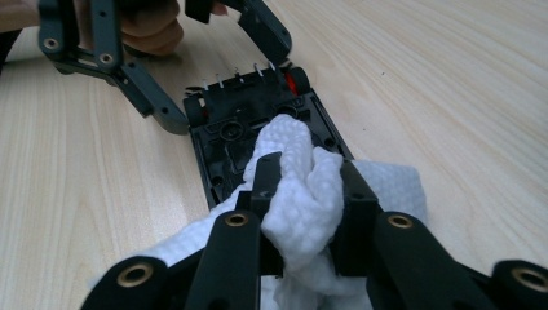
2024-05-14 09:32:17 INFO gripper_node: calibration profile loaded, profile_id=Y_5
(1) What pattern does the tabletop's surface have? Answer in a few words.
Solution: Light wood grain
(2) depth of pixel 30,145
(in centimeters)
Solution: 20.0cm
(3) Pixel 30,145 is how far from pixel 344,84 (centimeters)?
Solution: 22.8cm
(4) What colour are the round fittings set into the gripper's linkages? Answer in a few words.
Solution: Brass or bronze
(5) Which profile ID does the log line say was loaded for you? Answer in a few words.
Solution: Y_5
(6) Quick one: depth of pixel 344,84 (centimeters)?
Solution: 19.7cm
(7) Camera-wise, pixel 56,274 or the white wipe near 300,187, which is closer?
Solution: the white wipe near 300,187
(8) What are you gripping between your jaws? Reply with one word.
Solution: Cloth
